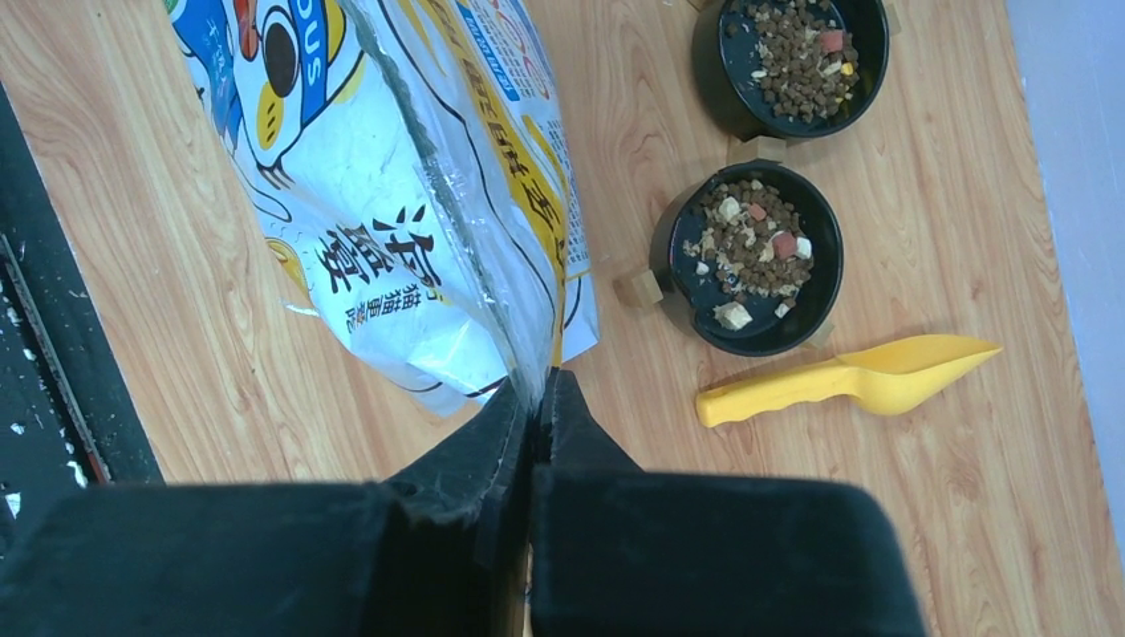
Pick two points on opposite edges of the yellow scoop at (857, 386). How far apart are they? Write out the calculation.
True size ≈ 21.5 cm
Opposite edges: (704, 425), (998, 352)
Apparent size = √((998 - 704)² + (425 - 352)²) = 303 px
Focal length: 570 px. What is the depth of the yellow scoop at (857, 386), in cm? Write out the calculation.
Depth = focal length · true size / apparent size = 570 · 21.5 / 303 = 40.4 cm
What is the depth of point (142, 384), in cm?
34.1
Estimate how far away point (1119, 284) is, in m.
0.455
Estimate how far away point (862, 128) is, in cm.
44.2
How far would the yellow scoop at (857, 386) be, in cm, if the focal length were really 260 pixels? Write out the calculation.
Depth = focal length · true size / apparent size = 260 · 21.5 / 303 = 18.4 cm
